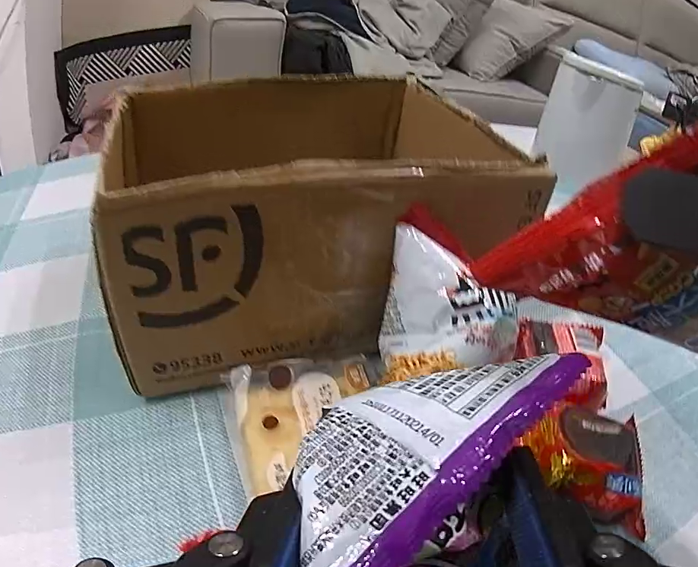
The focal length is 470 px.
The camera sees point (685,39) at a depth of 105.6 inches.
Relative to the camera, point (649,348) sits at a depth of 13.3 inches.
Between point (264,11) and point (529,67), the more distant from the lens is point (529,67).
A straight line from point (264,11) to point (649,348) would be 59.0 inches long.
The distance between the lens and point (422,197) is 9.1 inches.
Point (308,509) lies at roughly 3.5 inches from the camera.
